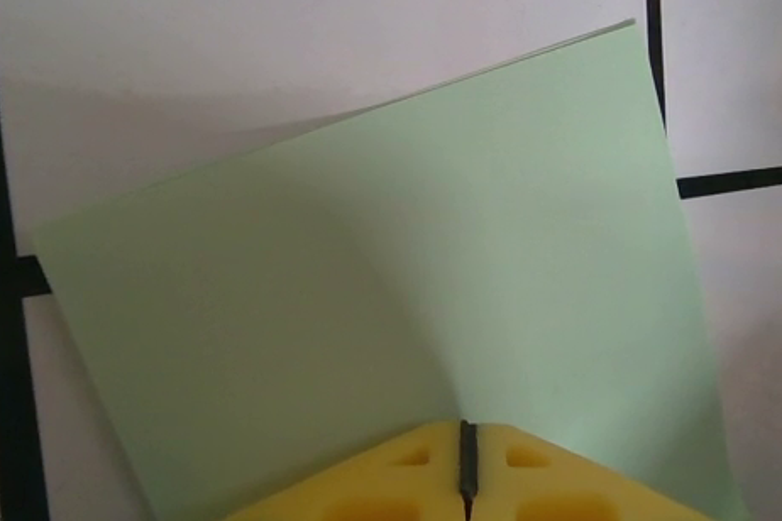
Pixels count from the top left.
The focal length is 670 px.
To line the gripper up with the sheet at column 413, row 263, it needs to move 8 millimetres left.
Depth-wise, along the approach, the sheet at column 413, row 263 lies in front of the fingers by 10 millimetres.
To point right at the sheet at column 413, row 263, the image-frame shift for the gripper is up.
